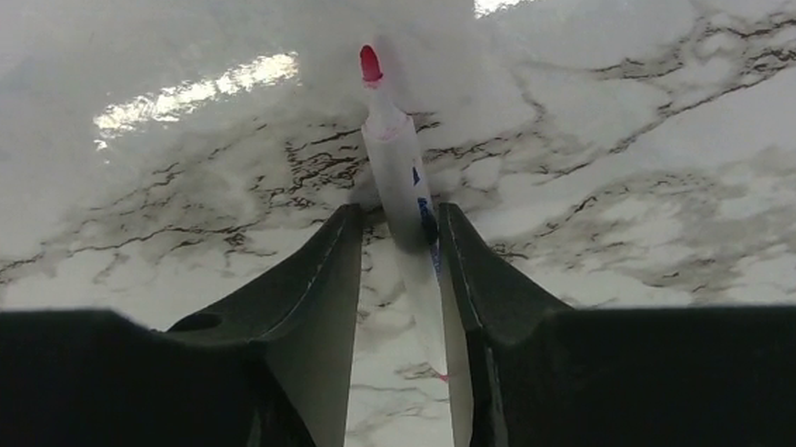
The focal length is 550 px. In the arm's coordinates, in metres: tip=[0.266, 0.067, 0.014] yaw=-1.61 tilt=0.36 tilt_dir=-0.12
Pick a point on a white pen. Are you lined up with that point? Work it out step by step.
White pen: pixel (391, 138)
Going straight down, the gripper lands at: (398, 218)
Gap right in the image ≈ -0.002 m
Gap up in the image ≈ 0.025 m
Image right, in the arm's axes = (cos(yaw), sin(yaw)) = (cos(-1.61), sin(-1.61)) = (-0.039, -0.999)
Image up, in the arm's axes = (-sin(yaw), cos(yaw)) = (0.999, -0.039)
Move = gap right · image right + gap up · image up = -0.002 · (-0.039, -0.999) + 0.025 · (0.999, -0.039) = (0.025, 0.001) m
New position = tip + move = (0.266, 0.067) + (0.025, 0.001) = (0.291, 0.068) m
Distance to move = √(0.025² + 0.001²) = 0.025 m
Lined up (within 0.02 m)? 0.025 ≥ 0.02, so no
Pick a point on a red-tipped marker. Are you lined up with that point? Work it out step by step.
Red-tipped marker: pixel (371, 75)
Going straight down, the gripper lands at: (398, 218)
Gap right in the image ≈ -0.006 m
Gap up in the image ≈ 0.041 m
Image right, in the arm's axes = (cos(yaw), sin(yaw)) = (cos(-1.61), sin(-1.61)) = (-0.039, -0.999)
Image up, in the arm's axes = (-sin(yaw), cos(yaw)) = (0.999, -0.039)
Move = gap right · image right + gap up · image up = -0.006 · (-0.039, -0.999) + 0.041 · (0.999, -0.039) = (0.041, 0.004) m
New position = tip + move = (0.266, 0.067) + (0.041, 0.004) = (0.307, 0.071) m
Distance to move = √(0.041² + 0.004²) = 0.041 m
Lined up (within 0.02 m)? 0.041 ≥ 0.02, so no
